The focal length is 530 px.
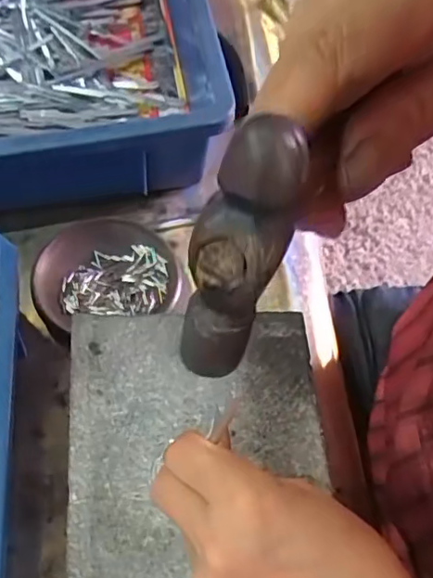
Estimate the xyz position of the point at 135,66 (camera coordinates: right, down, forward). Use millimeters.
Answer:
(-85, -198, 579)

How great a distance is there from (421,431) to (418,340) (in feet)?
0.207

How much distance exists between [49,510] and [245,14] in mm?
528

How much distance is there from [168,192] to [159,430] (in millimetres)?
245

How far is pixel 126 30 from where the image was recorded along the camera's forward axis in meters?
0.611

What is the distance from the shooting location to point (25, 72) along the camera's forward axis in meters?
0.543

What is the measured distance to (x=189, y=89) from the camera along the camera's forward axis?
1.857 ft

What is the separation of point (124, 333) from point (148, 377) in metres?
0.036

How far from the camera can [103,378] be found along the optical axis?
32.5cm

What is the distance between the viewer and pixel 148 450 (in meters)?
0.299

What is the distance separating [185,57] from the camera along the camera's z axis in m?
0.588

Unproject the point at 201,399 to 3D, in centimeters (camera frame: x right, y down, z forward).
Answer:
(-1.0, 6.9, 32.2)

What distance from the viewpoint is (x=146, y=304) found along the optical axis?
16.61 inches

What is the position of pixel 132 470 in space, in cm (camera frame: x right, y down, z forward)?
(-4.9, 10.5, 29.0)

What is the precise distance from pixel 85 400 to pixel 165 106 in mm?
325

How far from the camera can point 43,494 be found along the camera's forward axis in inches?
12.89

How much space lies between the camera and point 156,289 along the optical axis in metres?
0.430

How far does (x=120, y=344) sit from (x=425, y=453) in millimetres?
188
